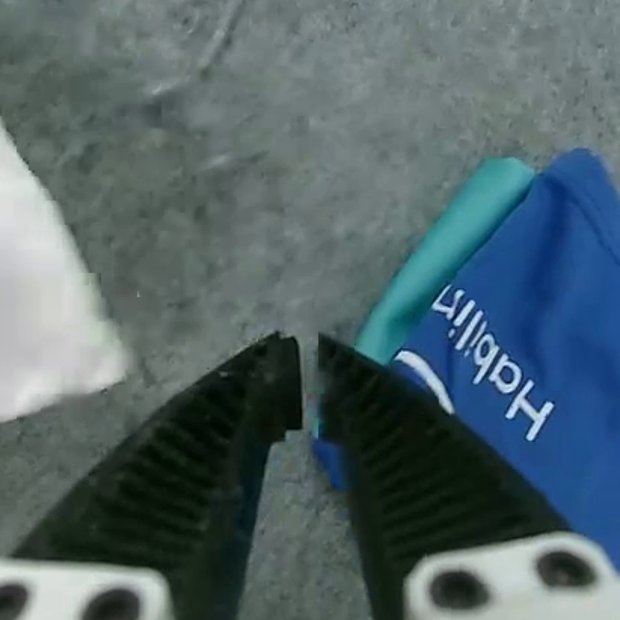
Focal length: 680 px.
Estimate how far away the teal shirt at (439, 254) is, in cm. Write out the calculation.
Actual size ≈ 1.9 cm
Edges: (422, 241), (457, 269)
Apparent size = √((457 − 422)² + (269 − 241)²) = 45 px
Distance = focal length × actual size ÷ apparent size = 680 × 1.9 ÷ 45 = 28.7 cm
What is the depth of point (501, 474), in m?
0.095
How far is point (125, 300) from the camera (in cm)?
24.4
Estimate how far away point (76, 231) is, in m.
0.237
